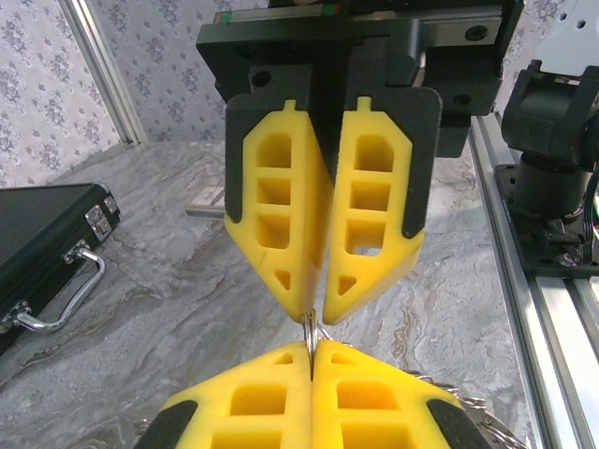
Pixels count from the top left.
| measured depth of the black case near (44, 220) | 16.1 inches. |
| the black case left/right from fingers | 11.7 inches to the left. |
